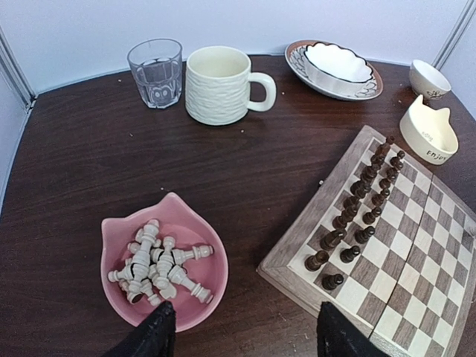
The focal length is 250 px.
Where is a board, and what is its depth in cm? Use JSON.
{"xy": [405, 291], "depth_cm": 23.4}
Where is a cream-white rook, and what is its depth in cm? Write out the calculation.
Location: (204, 251)
Edge pixels: (173, 257), (213, 252)
Apparent size = √((213 - 173)² + (257 - 252)²) = 40 px
Physical size ≈ 4.1 cm
Depth = focal length · physical size / apparent size = 250 · 4.1 / 40 = 25.6 cm
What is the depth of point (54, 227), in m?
0.260
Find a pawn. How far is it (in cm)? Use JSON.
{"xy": [347, 256], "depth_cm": 24.1}
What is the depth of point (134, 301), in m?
0.216
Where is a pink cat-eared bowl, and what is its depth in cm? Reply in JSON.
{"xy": [181, 223], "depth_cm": 26.6}
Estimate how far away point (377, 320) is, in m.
0.217
